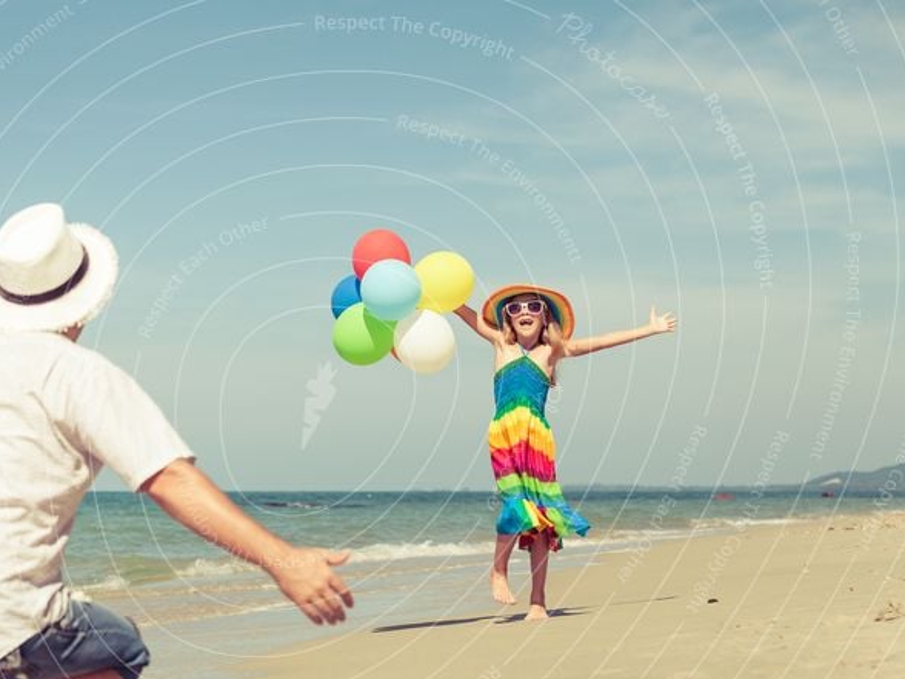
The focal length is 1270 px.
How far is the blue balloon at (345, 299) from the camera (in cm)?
964.1
